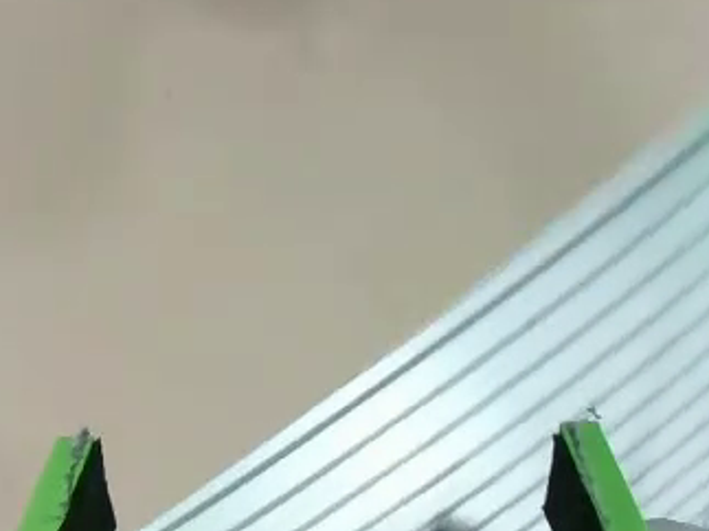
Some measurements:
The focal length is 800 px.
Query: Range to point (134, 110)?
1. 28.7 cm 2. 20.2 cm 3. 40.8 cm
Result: 1. 28.7 cm
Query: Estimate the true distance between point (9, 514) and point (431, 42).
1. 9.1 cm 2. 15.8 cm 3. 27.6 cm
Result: 3. 27.6 cm
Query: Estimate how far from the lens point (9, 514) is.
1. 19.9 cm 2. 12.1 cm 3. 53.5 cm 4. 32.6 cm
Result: 4. 32.6 cm
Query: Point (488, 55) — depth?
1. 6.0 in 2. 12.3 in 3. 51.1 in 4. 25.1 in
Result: 2. 12.3 in
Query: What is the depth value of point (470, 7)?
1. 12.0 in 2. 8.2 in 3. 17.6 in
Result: 1. 12.0 in
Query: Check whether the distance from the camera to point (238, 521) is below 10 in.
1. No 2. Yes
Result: 1. No
